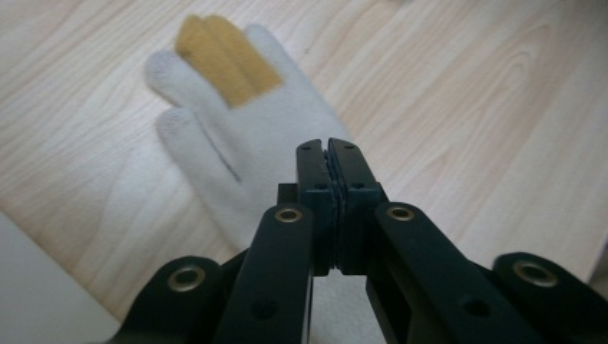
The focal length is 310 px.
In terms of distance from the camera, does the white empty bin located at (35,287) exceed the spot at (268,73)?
No.

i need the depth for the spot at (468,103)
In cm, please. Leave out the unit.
21.6

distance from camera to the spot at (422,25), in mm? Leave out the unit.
227

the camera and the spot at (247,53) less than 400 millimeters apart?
Yes.

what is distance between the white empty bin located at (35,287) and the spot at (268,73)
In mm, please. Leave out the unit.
161

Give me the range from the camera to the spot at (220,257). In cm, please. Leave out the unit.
16.5

